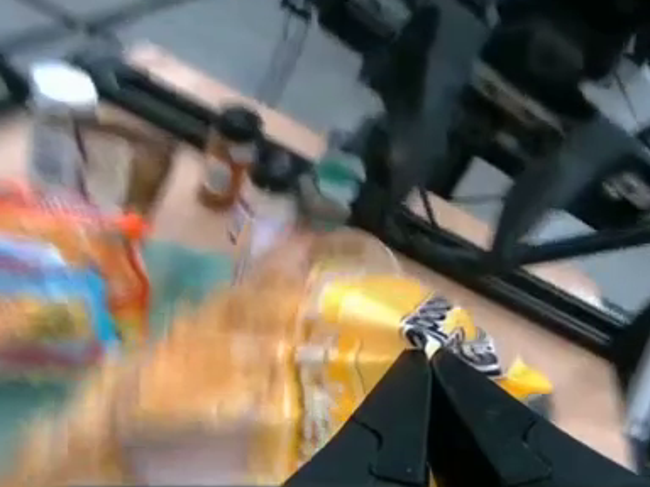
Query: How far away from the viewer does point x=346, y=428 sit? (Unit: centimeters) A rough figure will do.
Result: about 7 centimeters
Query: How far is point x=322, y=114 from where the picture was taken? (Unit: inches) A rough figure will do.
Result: about 116 inches
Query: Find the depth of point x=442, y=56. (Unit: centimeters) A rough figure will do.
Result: about 22 centimeters
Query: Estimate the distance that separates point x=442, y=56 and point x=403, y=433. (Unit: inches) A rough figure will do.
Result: about 7 inches
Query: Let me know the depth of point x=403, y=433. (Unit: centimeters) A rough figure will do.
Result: about 7 centimeters
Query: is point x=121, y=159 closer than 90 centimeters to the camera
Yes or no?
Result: yes
